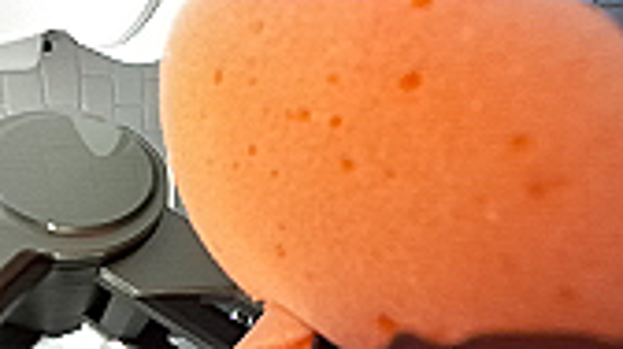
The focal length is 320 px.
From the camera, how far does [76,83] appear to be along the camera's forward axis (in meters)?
0.805

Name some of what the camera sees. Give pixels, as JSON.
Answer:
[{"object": "sponge", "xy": [398, 168]}]

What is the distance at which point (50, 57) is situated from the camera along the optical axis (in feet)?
2.471

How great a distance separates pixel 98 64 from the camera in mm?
829

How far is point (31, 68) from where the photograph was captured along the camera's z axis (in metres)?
0.734

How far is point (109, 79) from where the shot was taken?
858 mm

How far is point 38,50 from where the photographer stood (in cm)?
65.2
